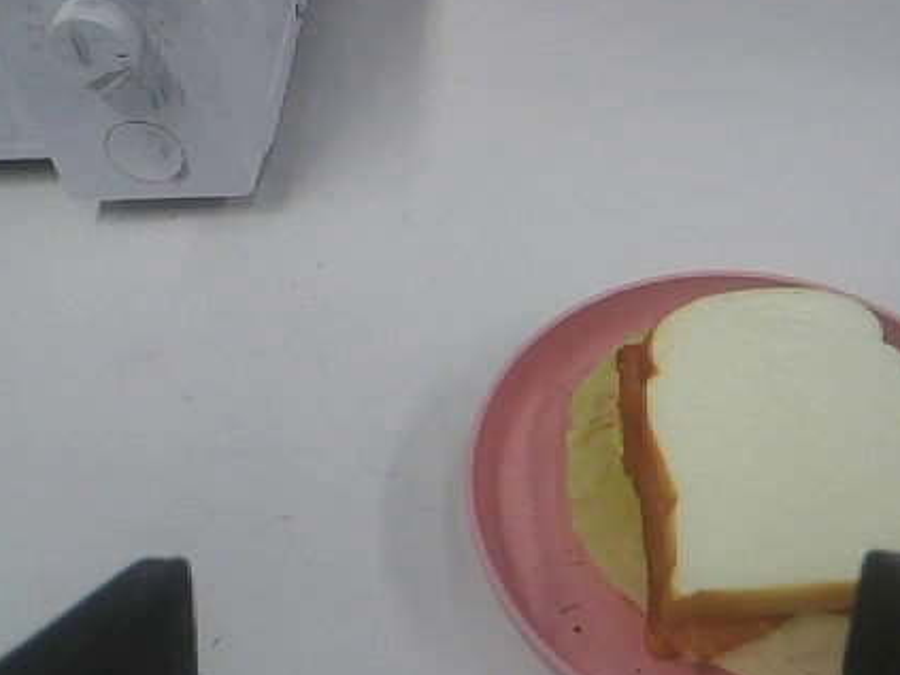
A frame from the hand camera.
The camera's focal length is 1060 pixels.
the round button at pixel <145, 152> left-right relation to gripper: left
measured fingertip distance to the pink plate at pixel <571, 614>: 270 millimetres
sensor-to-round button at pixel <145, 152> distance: 507 millimetres
